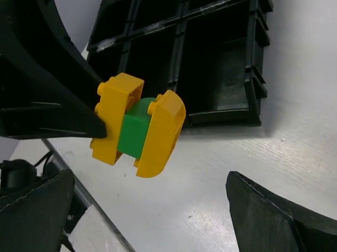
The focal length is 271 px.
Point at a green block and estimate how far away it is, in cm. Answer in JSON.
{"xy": [135, 132], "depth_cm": 18.4}
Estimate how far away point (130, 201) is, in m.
0.495
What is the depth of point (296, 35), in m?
0.397
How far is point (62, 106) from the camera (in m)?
0.190
